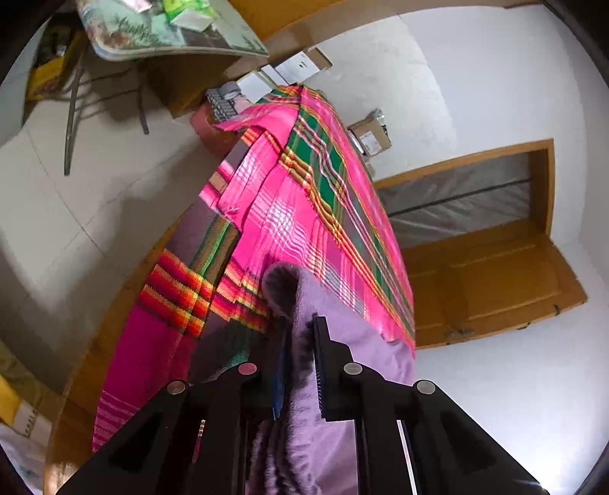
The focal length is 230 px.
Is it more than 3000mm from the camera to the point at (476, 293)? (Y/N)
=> N
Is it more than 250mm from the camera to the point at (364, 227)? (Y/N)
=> Y
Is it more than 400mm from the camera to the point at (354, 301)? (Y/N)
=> N
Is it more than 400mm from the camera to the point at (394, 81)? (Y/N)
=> Y
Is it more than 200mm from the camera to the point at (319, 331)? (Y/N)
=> N
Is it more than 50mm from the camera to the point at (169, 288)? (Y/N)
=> Y
